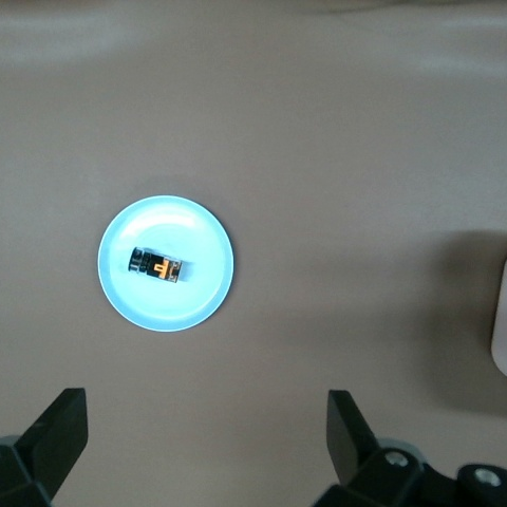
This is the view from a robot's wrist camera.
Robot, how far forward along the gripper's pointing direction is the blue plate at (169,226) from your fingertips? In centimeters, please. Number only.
40.8
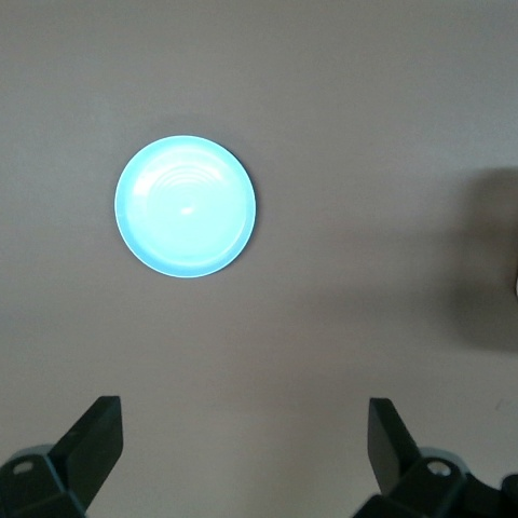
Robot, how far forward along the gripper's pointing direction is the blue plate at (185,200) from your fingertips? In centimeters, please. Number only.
40.6
